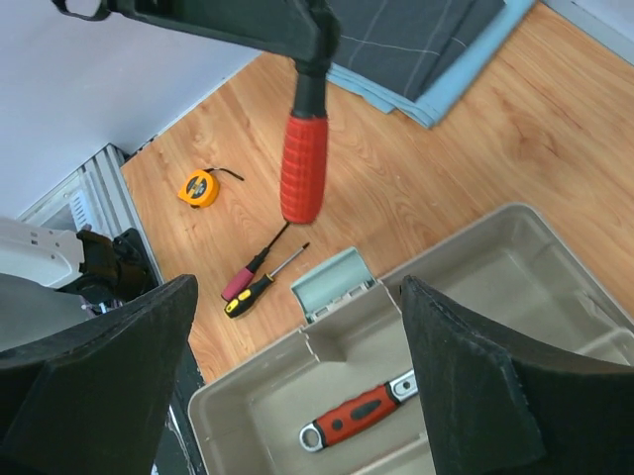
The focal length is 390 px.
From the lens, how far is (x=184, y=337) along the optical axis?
136mm

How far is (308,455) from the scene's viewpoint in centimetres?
47.3

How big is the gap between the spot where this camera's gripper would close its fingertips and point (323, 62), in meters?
0.090

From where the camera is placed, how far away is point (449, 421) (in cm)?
9.7

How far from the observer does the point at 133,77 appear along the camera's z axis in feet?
2.251

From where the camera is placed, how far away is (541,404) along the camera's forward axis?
0.190 feet

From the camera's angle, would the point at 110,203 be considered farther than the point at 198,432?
Yes

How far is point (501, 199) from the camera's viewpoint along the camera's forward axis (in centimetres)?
48.7

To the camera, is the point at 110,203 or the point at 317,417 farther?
the point at 110,203

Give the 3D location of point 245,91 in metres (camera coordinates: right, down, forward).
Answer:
(-0.123, -0.256, 0.685)

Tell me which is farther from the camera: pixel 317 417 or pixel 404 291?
pixel 317 417

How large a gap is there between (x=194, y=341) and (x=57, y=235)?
23.6cm

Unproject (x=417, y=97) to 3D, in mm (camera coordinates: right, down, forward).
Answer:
(142, -189, 528)

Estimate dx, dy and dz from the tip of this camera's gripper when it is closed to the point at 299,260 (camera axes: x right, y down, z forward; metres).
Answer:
(-0.014, 0.018, 0.409)

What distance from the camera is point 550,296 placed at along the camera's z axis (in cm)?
43.0

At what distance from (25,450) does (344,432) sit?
44.6 cm

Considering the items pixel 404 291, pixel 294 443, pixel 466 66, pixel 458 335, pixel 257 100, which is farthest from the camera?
pixel 257 100

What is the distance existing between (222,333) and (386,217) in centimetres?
29.3

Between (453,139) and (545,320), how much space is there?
0.259 metres

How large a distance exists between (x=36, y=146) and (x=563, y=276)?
846 mm

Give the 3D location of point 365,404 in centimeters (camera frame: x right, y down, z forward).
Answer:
(6.0, 20.1, 45.4)

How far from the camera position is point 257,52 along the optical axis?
2.342 ft

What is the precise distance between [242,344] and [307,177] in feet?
1.402

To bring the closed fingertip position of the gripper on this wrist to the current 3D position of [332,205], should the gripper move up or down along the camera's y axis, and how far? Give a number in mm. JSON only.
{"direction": "up", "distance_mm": 63}

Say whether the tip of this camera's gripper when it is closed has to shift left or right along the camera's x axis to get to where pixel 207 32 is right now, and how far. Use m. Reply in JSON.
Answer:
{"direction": "left", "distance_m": 0.039}

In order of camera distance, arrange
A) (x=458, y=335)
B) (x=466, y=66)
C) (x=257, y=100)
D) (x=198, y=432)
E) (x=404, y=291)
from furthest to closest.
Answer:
(x=257, y=100), (x=466, y=66), (x=198, y=432), (x=404, y=291), (x=458, y=335)

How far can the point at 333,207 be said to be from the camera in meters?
0.564
